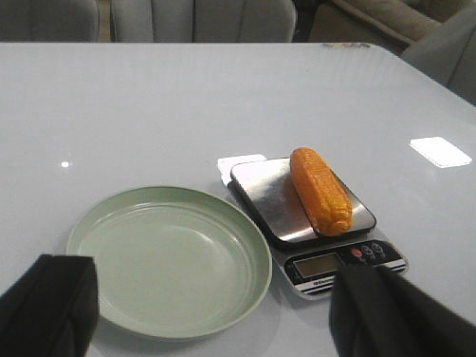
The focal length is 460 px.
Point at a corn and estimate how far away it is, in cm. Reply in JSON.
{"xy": [320, 190], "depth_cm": 49.1}
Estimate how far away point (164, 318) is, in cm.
41.1
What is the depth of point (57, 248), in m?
0.47
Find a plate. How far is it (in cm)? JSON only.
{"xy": [169, 259], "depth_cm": 46.8}
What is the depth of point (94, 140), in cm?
62.9
